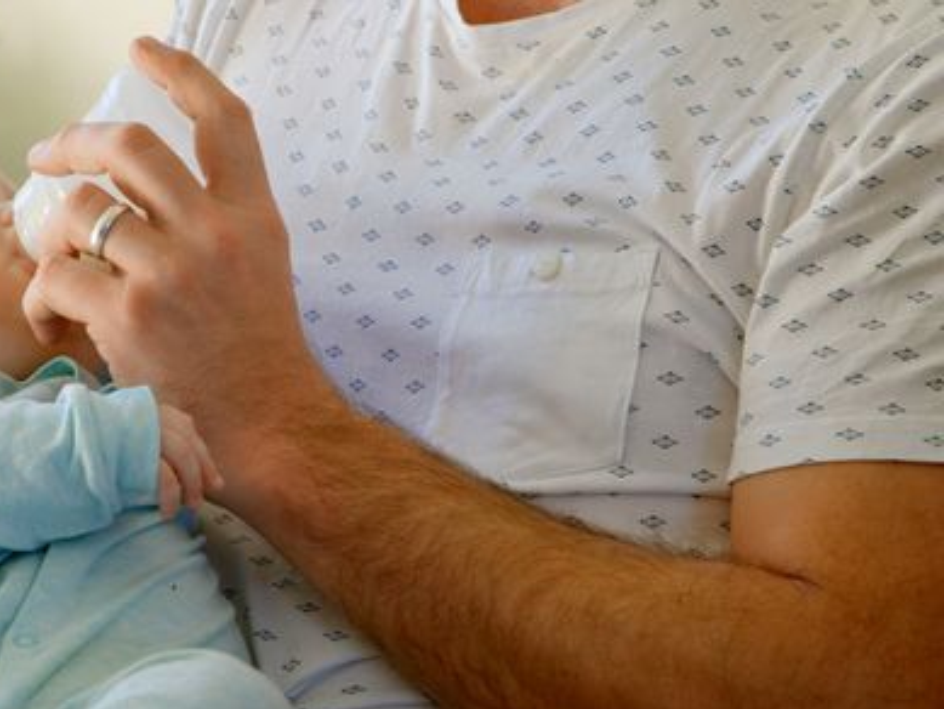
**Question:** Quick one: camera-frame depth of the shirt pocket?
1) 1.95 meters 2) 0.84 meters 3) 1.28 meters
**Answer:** 3) 1.28 meters

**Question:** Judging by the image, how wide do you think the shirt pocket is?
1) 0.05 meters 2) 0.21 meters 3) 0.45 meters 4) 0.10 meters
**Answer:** 4) 0.10 meters

